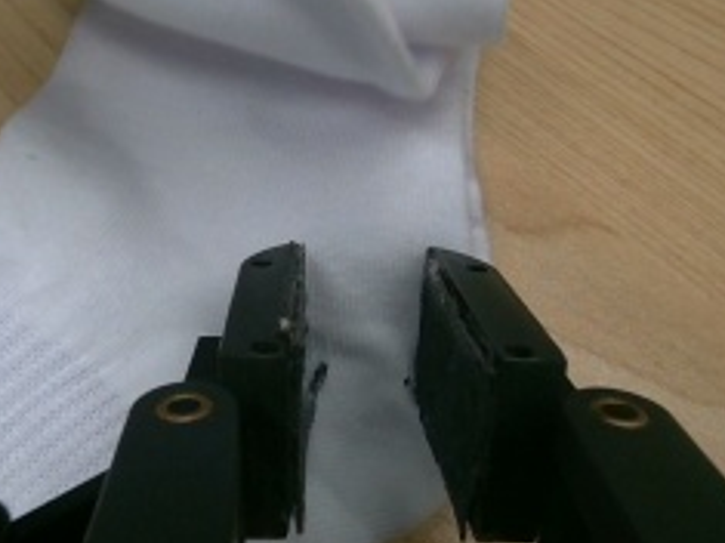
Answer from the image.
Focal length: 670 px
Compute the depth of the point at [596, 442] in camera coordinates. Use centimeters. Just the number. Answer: 6.2
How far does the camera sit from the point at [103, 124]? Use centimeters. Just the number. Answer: 12.0
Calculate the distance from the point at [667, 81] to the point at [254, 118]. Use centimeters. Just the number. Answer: 8.8
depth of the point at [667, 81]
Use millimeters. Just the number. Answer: 147
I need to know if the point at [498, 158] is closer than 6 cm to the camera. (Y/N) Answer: N.
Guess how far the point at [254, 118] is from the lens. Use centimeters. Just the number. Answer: 12.2
